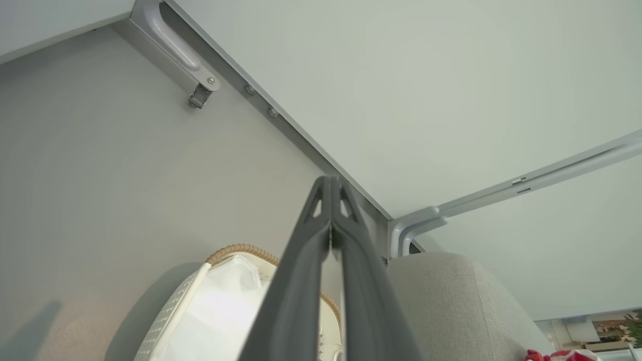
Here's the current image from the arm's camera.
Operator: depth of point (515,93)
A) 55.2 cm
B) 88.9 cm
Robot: A
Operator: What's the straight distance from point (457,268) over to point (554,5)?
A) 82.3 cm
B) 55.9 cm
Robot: B
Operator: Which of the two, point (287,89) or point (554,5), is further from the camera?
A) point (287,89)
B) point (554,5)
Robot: A
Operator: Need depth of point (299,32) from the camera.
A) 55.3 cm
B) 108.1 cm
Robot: A
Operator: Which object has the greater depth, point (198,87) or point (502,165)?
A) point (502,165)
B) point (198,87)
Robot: A
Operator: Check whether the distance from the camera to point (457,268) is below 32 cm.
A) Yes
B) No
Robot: B
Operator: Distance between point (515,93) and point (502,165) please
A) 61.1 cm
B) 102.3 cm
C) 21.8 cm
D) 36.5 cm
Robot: C
